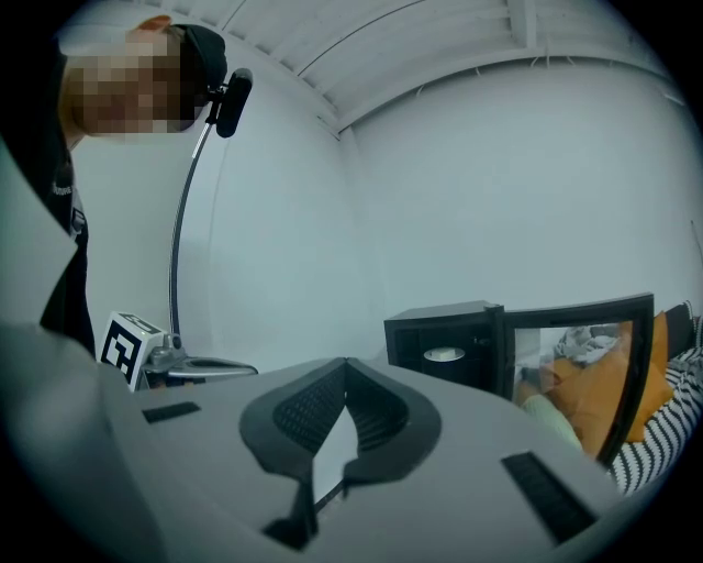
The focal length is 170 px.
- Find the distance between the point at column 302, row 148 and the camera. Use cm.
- That's 93.2 cm.
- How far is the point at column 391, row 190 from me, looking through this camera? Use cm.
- It's about 111.6 cm away.
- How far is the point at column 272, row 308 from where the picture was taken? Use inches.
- About 24.1 in from the camera.
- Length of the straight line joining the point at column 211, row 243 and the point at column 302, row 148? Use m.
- Straight line: 0.903 m.
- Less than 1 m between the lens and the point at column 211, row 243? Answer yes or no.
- yes
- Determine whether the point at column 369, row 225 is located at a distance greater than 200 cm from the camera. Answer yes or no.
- no
